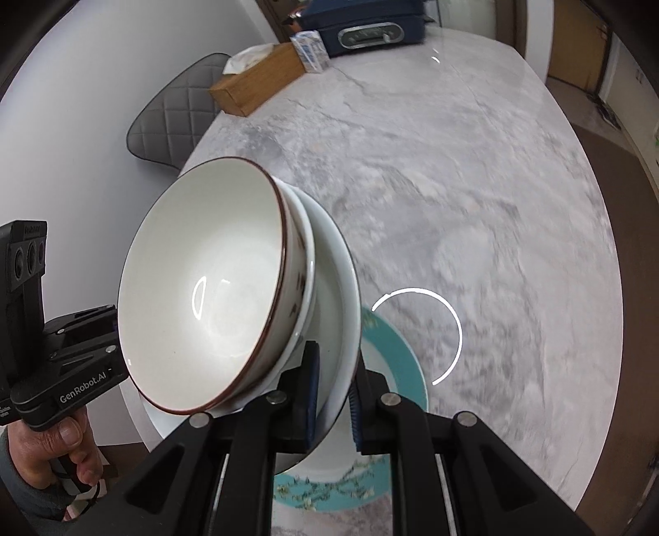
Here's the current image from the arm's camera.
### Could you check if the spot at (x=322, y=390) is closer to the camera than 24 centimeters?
Yes.

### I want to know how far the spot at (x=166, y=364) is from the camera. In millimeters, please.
It's roughly 112 millimeters from the lens.

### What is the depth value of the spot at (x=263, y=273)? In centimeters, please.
I'd estimate 13.4 centimeters.

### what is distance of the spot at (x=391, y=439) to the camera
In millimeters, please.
I'd estimate 65 millimeters.

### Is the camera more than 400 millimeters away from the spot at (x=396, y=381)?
No.

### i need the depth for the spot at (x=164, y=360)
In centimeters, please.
It's about 11.4 centimeters away.

